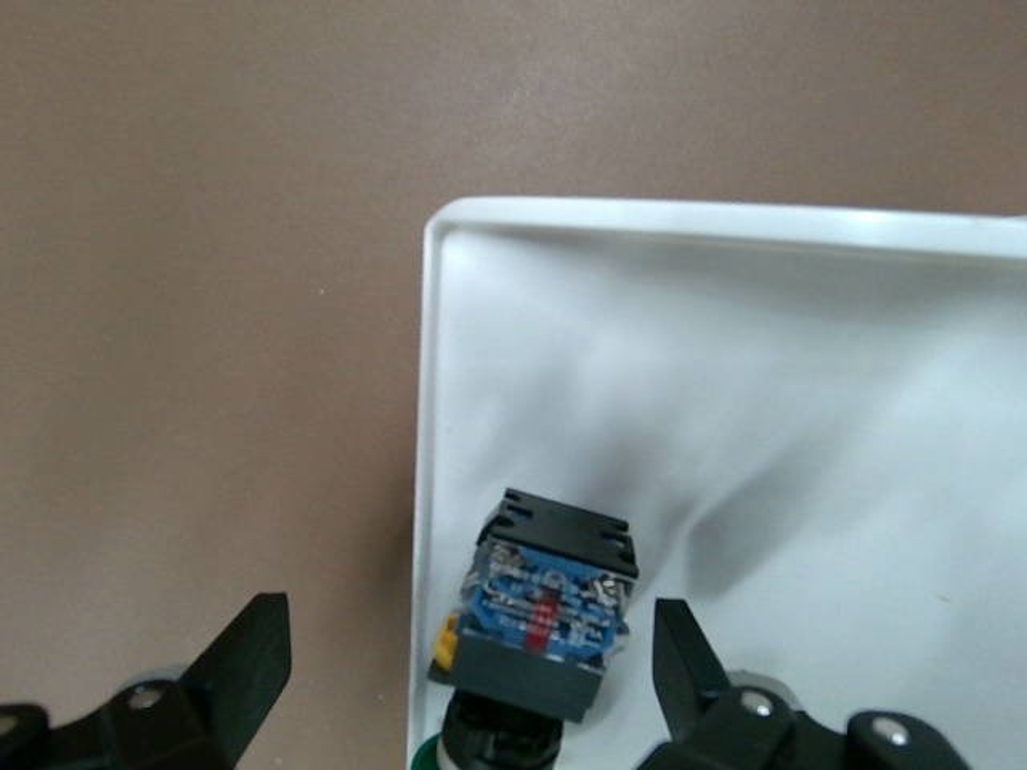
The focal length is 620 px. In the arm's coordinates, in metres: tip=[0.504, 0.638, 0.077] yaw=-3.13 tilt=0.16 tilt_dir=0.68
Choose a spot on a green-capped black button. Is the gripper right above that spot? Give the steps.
Green-capped black button: pixel (541, 607)
Where the gripper would land: (476, 613)
Offset right in the image ≈ 0.018 m
Offset up in the image ≈ 0.013 m
Image right, in the arm's axes = (cos(yaw), sin(yaw)) = (cos(-3.13), sin(-3.13)) = (-1.000, -0.012)
Image up, in the arm's axes = (-sin(yaw), cos(yaw)) = (0.012, -1.000)
Move = offset right × image right + offset up × image up = 0.018 × (-1.000, -0.012) + 0.013 × (0.012, -1.000) = (-0.018, -0.013) m
Goal = tip + move = (0.504, 0.638) + (-0.018, -0.013) = (0.486, 0.625) m
Length of the move = √((-0.018)² + (-0.013)²) = 0.022 m
Lined up (within 0.02 m)? 0.022 ≥ 0.02, so no
